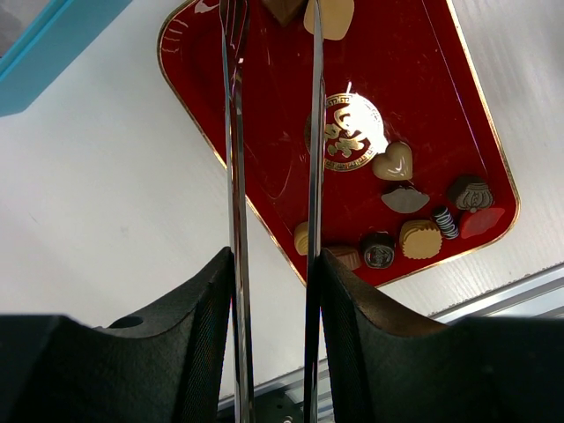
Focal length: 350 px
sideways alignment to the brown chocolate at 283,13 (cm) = 0.5 right
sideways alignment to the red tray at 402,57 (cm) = 8.1 right
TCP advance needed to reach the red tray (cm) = 13.4
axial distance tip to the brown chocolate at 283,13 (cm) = 14.1
